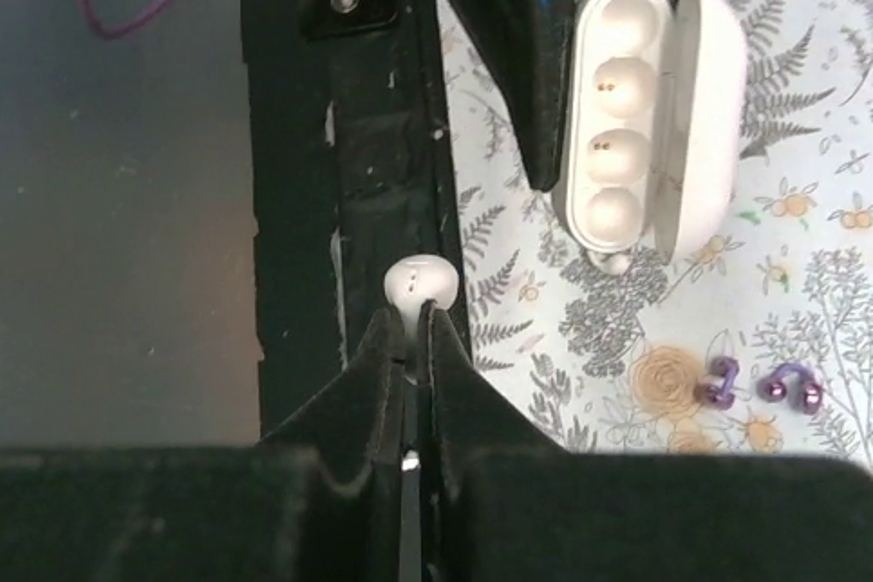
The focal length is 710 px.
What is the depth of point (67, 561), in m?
0.03
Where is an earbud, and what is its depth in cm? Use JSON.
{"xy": [772, 389], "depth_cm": 38.1}
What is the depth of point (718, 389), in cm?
38.6
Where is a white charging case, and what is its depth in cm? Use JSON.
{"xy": [660, 73], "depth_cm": 16.9}
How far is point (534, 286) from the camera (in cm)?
42.3
